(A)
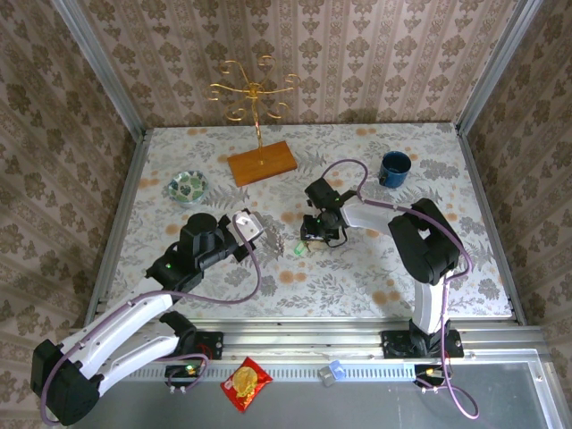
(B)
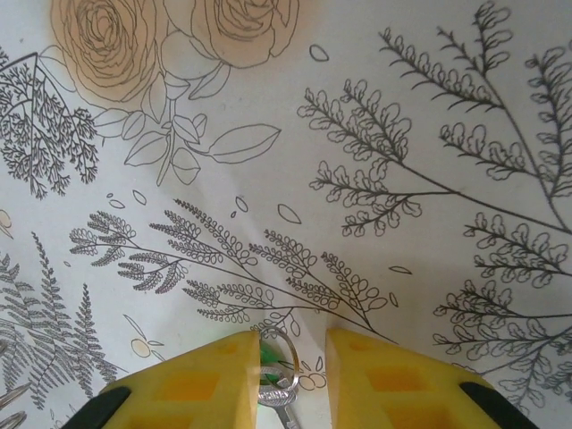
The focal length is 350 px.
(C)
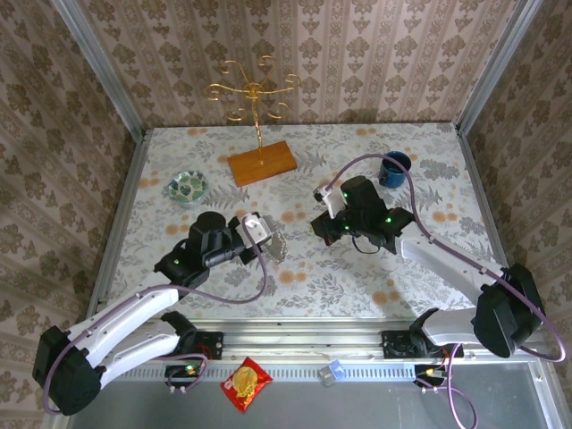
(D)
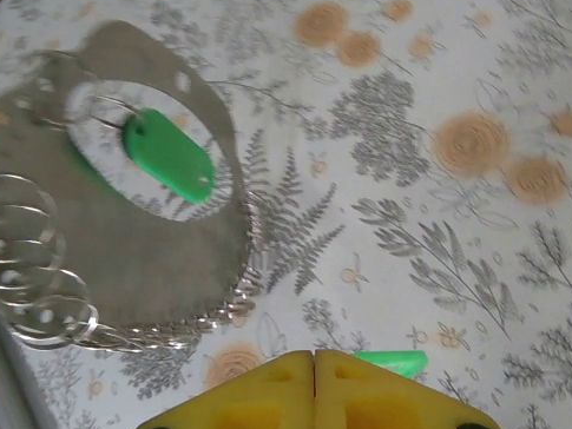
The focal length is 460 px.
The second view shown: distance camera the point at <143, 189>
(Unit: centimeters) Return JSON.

{"estimate_cm": 10}

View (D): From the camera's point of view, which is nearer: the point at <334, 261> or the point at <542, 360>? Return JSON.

{"estimate": "point at <542, 360>"}

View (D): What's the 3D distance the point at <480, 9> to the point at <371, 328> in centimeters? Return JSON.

{"estimate_cm": 21}

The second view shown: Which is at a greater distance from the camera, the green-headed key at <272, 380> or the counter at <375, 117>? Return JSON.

{"estimate": "green-headed key"}

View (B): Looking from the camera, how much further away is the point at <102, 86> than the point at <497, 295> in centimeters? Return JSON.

{"estimate_cm": 2}

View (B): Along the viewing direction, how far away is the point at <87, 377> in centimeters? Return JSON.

{"estimate_cm": 14}

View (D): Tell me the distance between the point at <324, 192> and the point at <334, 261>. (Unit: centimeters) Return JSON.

{"estimate_cm": 4}

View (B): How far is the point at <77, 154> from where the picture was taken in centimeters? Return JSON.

{"estimate_cm": 11}

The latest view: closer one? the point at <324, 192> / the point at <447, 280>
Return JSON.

{"estimate": "point at <447, 280>"}

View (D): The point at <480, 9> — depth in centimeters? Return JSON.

{"estimate_cm": 29}

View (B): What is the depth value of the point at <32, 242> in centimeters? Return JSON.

{"estimate_cm": 13}

